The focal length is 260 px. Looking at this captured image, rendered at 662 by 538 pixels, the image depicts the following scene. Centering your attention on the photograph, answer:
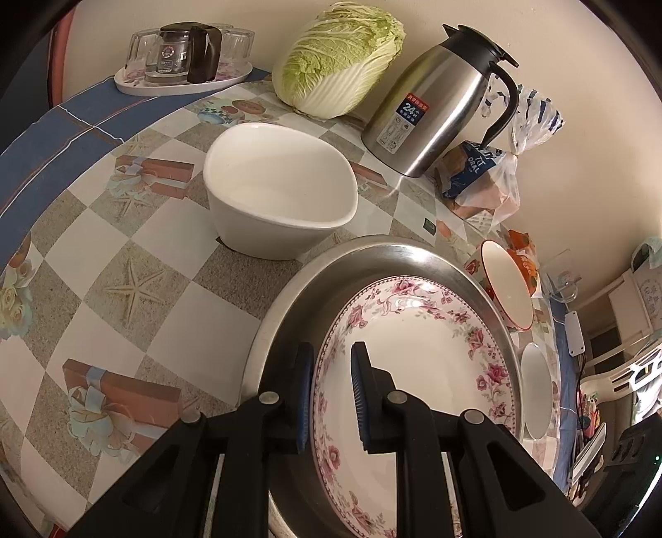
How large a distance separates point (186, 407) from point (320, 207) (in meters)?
0.184

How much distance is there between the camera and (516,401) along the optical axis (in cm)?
15.6

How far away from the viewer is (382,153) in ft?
1.138

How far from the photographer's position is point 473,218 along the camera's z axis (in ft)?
1.213

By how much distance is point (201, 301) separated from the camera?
0.157 meters

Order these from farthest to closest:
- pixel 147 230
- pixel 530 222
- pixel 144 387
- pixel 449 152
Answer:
1. pixel 530 222
2. pixel 449 152
3. pixel 147 230
4. pixel 144 387

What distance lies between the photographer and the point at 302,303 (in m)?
0.123

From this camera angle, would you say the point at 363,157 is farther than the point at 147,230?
Yes

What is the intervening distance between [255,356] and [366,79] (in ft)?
1.194

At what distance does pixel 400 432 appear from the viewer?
6.7 centimetres

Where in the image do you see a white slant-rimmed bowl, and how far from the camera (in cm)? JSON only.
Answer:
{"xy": [281, 190], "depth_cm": 23.0}

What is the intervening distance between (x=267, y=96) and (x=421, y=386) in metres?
0.446

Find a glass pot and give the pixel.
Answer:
[185,54]

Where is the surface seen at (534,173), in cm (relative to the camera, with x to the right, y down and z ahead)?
(43.8, -23.8, 37.2)

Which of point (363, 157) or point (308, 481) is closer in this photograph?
point (308, 481)

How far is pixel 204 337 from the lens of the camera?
147 mm

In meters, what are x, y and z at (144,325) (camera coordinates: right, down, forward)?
(-0.120, 0.027, 0.131)

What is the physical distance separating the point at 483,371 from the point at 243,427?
0.643ft

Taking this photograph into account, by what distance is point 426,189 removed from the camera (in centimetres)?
37.2
